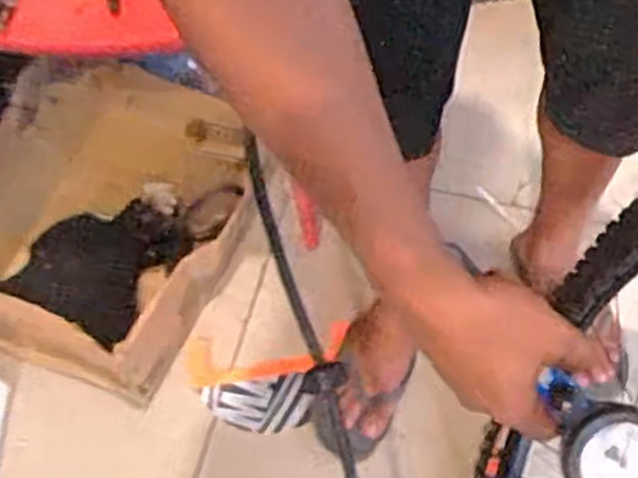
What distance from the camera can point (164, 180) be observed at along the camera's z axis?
122.7cm

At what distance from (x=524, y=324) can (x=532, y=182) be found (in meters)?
0.786

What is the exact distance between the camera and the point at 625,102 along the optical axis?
710 millimetres

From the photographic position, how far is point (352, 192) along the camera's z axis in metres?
0.424

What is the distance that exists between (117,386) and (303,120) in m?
0.767

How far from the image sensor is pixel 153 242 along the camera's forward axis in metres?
1.202

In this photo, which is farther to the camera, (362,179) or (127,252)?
(127,252)

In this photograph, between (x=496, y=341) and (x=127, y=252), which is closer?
(x=496, y=341)

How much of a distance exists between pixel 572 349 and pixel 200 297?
0.742 metres

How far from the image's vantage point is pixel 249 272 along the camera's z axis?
3.899ft

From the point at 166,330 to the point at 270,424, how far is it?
17.8 cm

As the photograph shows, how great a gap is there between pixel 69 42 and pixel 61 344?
413mm

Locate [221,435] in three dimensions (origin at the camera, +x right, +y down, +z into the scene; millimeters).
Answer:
(-121, 255, 1083)

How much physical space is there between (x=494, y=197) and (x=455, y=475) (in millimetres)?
412

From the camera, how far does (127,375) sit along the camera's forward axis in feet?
3.390

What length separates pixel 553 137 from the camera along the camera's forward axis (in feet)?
3.035

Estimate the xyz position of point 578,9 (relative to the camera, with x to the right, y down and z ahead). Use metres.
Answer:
(0.208, -0.183, 0.641)

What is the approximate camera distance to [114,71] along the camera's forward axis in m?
1.226

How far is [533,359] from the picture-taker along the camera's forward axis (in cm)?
45.6

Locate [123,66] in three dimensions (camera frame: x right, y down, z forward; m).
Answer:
(-0.266, -0.240, 1.229)
